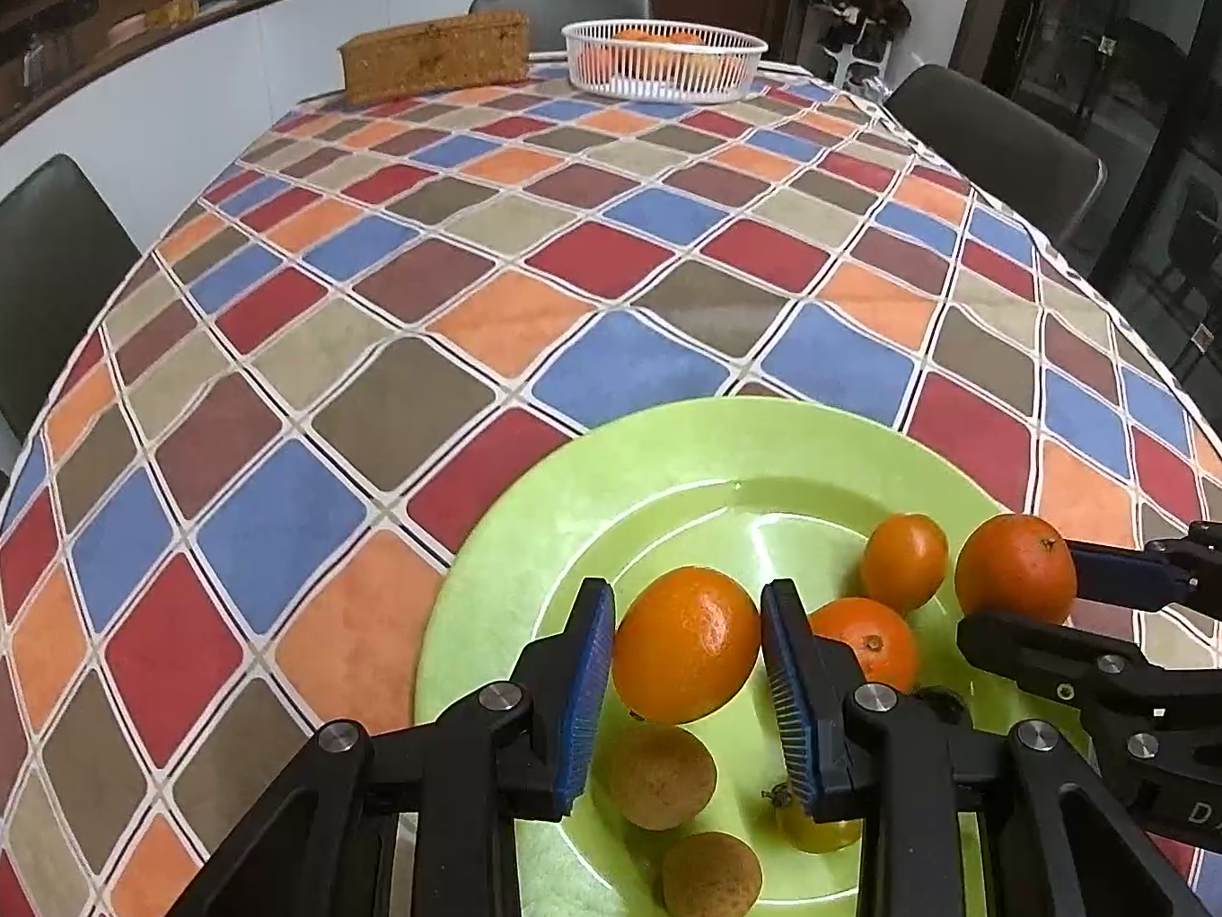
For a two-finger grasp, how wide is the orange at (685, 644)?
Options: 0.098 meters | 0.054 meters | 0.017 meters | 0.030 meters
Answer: 0.030 meters
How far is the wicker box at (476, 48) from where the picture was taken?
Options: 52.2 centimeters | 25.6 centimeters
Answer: 52.2 centimeters
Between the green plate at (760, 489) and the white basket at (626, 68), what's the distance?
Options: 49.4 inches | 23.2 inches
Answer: 23.2 inches
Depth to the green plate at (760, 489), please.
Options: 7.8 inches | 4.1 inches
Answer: 7.8 inches
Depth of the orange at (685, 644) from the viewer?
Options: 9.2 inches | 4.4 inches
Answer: 4.4 inches
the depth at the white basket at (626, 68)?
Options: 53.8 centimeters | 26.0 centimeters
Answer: 53.8 centimeters
